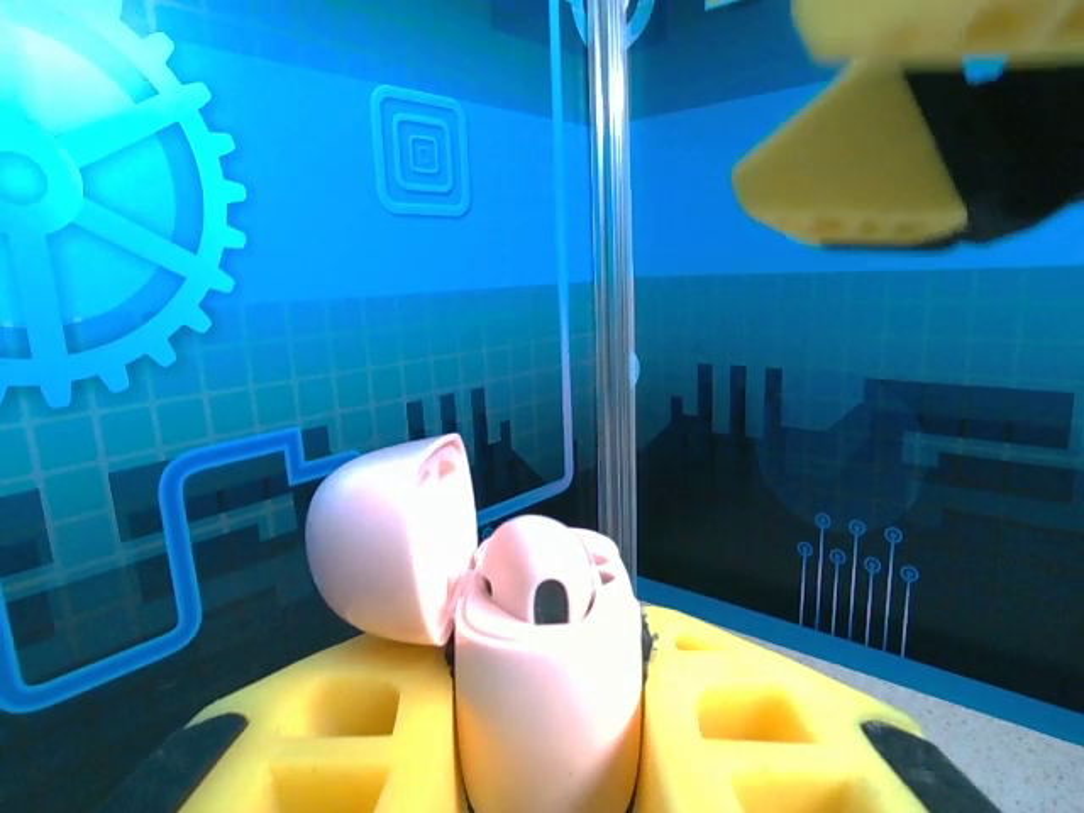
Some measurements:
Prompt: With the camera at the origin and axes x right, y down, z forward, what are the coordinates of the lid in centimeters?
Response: (-1.6, 1.4, 7.1)

